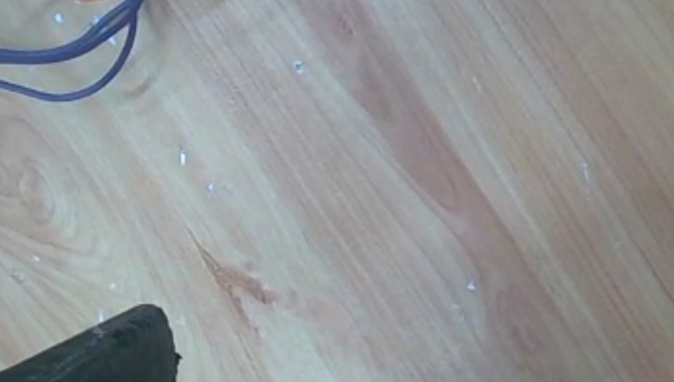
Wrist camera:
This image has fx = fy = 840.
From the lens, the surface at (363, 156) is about 21.0 centimeters away.
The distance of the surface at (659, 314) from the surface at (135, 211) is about 14.0 centimeters.
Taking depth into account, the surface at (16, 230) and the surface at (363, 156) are 10.5 centimeters apart.
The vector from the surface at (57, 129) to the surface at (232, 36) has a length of 5.8 centimeters.
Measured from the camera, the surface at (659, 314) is 19.2 centimeters away.
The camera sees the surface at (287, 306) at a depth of 22.4 centimeters.
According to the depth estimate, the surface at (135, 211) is 23.4 centimeters from the camera.
